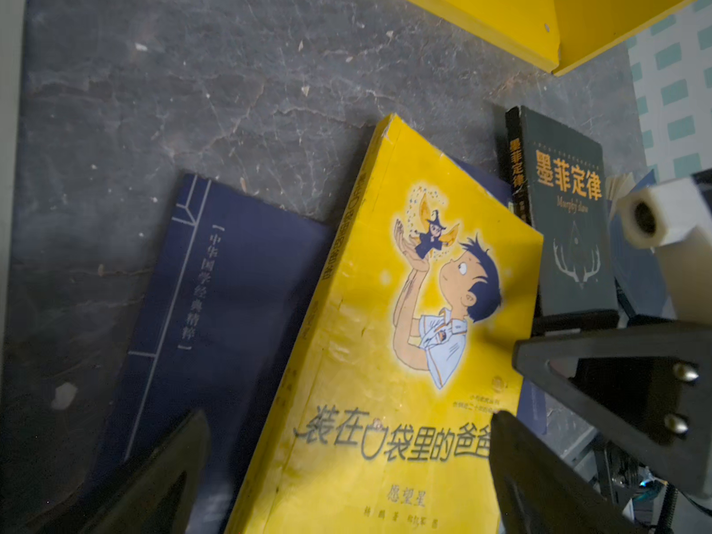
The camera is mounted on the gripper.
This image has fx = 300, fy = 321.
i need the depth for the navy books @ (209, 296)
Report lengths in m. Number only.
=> 0.121
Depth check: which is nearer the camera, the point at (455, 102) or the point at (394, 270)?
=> point at (394, 270)
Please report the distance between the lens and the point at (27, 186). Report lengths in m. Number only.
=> 0.099
